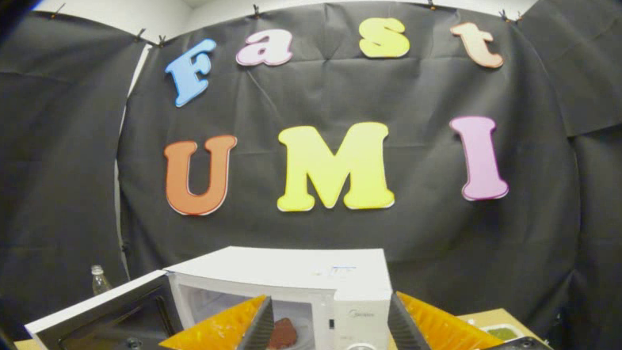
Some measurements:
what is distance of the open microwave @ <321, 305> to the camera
About 0.340 m

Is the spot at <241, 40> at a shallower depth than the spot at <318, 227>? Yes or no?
No

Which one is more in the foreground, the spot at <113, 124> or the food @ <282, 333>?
The food @ <282, 333>

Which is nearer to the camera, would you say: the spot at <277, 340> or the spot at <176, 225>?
The spot at <277, 340>

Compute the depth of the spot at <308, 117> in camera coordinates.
About 0.823 m

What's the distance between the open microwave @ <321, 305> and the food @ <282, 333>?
About 0.212 m

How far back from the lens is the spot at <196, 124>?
About 0.859 m

